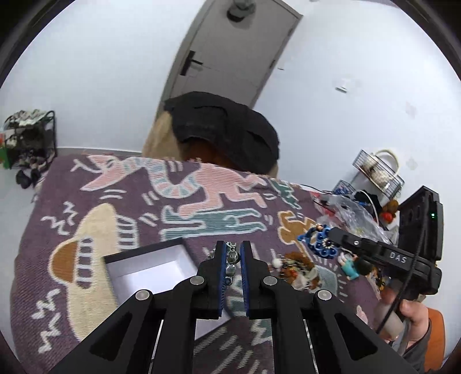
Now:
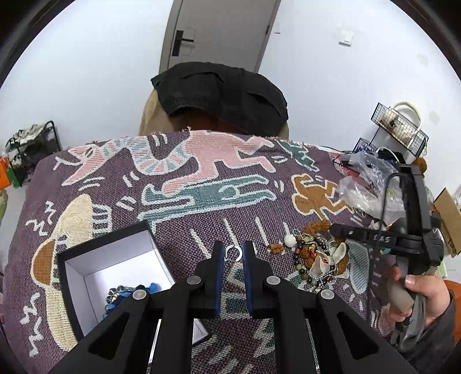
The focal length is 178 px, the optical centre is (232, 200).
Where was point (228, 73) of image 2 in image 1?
[234, 110]
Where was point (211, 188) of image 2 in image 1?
[217, 216]
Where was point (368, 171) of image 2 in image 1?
[343, 211]
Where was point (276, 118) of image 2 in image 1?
[268, 157]
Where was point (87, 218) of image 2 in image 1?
[112, 226]
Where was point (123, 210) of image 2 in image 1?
[146, 225]
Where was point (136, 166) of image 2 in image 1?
[154, 187]
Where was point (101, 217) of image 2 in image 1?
[125, 228]
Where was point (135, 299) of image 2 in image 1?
on the gripper
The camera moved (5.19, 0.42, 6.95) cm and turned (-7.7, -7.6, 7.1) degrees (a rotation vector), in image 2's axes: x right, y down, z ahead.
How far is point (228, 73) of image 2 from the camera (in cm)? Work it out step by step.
In image 1: (234, 110)
Lens distortion: too large to triangulate
Estimated depth ≈ 48.6 cm
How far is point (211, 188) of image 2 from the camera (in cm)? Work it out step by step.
In image 1: (217, 216)
Lens distortion: small
Without the rotation = (217, 216) rotated by (7.7, 7.6, -7.1) degrees = (241, 192)
Shift in x = 241 - 211 = 30 px
Pixels from centre = 241 - 232 = 9 px
Depth = (focal length · move right - pixels from centre · move ahead) / shift = (178 · 5.19 - 9 · 6.95) / 30 = (923.82 - 62.55) / 30 = 861.27 / 30 = 28.7 cm
